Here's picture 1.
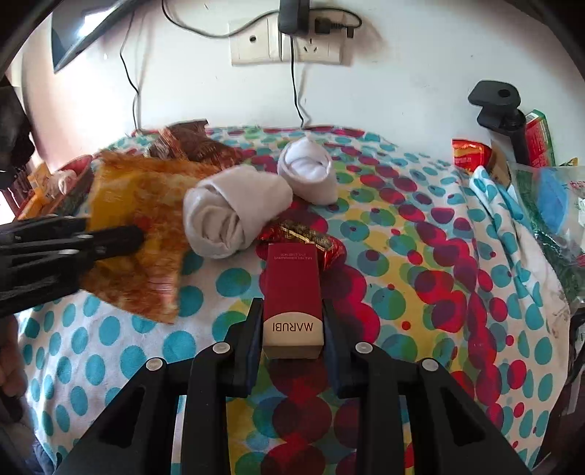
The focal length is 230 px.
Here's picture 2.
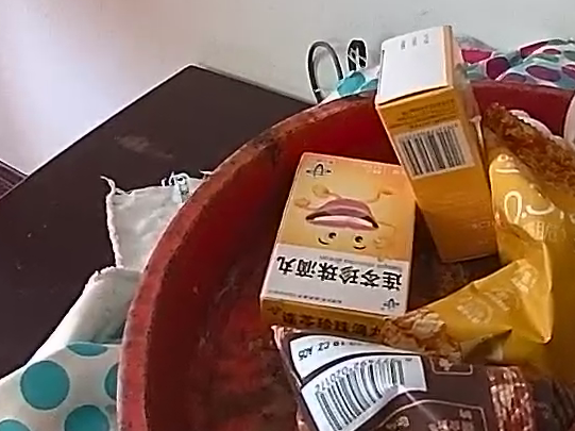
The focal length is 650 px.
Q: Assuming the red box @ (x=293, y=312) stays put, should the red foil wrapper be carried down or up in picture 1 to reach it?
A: Down
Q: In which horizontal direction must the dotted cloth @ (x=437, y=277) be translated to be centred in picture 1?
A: Left
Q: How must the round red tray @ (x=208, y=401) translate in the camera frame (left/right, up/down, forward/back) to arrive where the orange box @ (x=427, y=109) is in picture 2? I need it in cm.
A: Right 8.0 centimetres, up 10.6 centimetres, back 0.1 centimetres
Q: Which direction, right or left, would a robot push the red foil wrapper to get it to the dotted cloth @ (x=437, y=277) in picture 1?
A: Right
